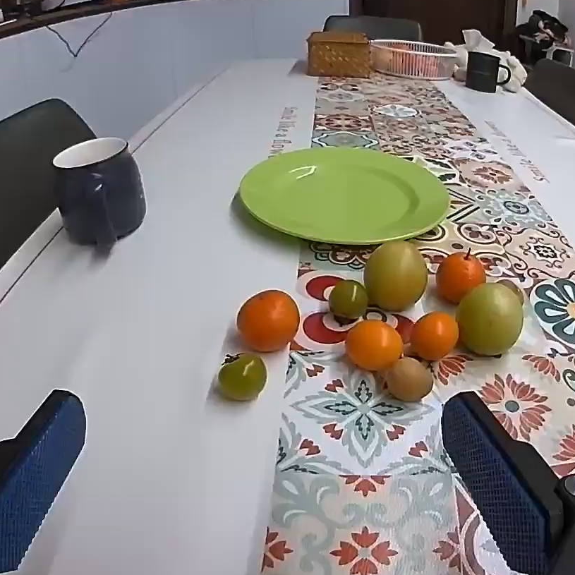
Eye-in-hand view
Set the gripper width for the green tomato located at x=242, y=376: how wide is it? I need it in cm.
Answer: 3.0 centimetres.
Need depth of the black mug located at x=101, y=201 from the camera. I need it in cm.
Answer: 36.2 centimetres.
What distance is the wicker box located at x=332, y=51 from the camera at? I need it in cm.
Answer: 96.8 centimetres.
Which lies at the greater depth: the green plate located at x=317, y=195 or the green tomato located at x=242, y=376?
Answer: The green plate.
